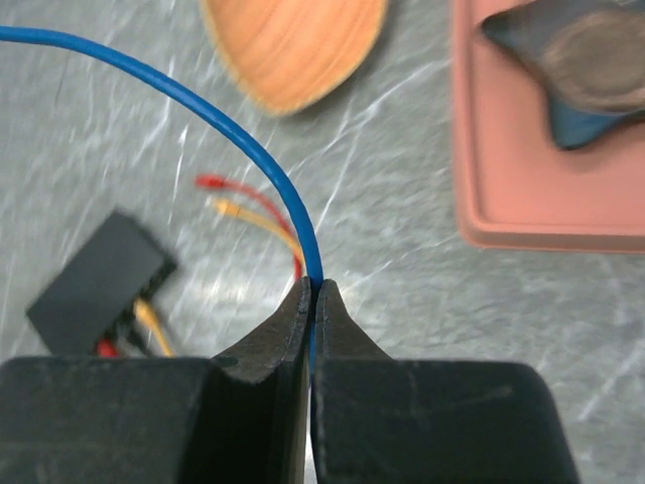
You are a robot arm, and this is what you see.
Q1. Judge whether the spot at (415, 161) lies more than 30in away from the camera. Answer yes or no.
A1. No.

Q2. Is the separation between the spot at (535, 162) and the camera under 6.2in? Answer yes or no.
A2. No.

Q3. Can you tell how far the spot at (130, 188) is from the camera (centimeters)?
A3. 48.3cm.

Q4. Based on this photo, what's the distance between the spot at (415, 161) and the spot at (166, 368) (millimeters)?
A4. 390mm.

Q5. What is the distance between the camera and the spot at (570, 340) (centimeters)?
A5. 32.5cm.

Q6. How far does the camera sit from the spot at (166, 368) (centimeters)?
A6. 3.4cm.

